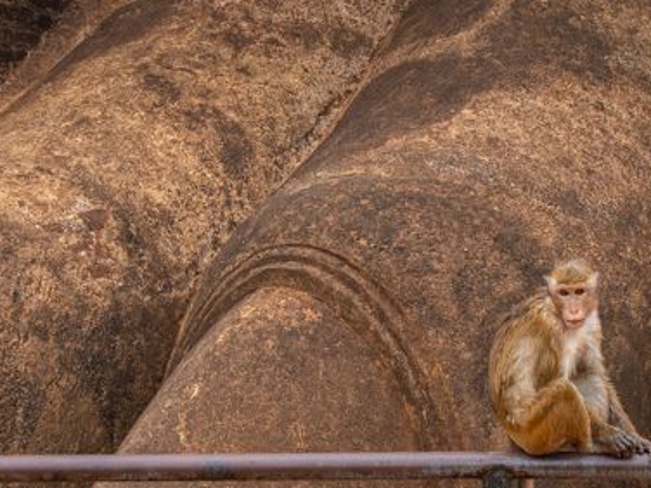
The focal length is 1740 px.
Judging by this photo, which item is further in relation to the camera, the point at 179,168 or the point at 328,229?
the point at 179,168

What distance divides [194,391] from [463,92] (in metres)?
1.82

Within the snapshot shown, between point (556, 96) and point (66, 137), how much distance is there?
75.0 inches

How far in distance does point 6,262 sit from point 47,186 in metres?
0.46

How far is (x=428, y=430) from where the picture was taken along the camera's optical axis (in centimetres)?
541

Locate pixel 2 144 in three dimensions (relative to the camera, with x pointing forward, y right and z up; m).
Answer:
(6.81, -1.26, 0.39)

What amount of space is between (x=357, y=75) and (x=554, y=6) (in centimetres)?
97

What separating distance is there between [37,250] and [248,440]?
1.36m

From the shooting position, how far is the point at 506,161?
6053 millimetres

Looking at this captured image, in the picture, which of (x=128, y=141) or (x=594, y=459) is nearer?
(x=594, y=459)

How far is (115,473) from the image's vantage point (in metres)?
3.23

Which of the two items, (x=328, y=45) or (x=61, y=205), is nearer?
(x=61, y=205)

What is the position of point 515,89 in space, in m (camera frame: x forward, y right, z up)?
(6.51, 0.71, 0.58)

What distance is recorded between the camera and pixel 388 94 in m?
6.87

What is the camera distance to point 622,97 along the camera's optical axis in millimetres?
6649

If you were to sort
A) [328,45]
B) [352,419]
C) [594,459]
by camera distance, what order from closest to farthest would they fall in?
[594,459] < [352,419] < [328,45]

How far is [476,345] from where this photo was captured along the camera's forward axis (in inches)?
213

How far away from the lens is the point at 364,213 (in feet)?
18.6

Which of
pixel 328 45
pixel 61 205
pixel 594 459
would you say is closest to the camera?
pixel 594 459

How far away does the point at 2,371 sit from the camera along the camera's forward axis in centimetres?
596

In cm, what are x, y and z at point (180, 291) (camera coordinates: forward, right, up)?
(656, -55, -18)

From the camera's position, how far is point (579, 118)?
21.1 feet

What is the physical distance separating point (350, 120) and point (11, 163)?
1339 mm
